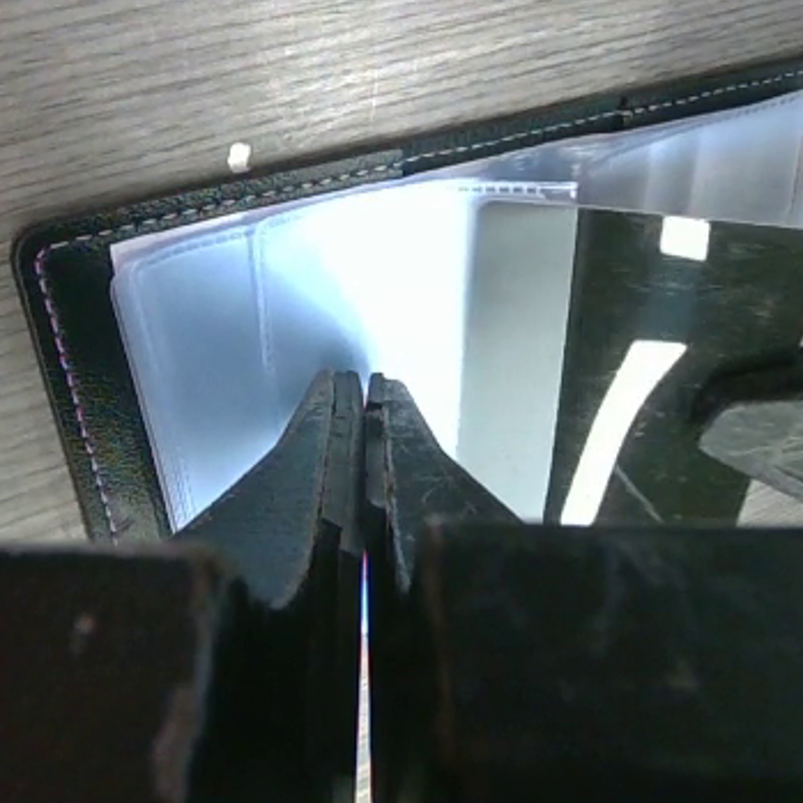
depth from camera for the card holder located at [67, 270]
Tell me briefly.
I'd estimate 124 mm.
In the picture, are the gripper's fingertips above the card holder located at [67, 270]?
No.
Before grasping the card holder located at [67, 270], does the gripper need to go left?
Yes.
